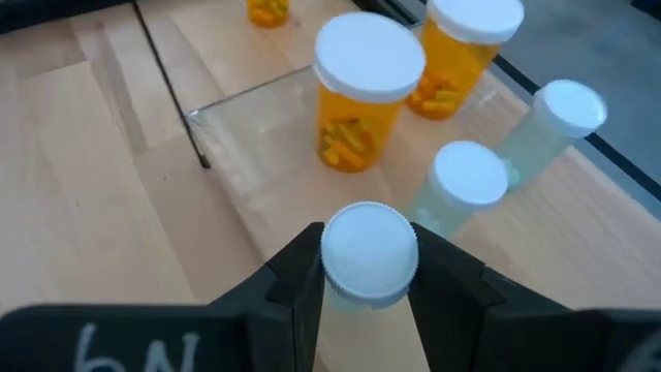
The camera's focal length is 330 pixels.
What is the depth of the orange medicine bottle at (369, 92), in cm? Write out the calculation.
Physical span ≈ 3.8 cm
Edges: (319, 92), (410, 92)
Apparent span = 410 - 319 = 91 px
Distance from the camera = focal length · physical span / apparent span = 330 · 3.8 / 91 = 13.8 cm
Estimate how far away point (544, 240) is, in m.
0.174
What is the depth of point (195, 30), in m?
0.295
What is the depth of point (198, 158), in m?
0.231
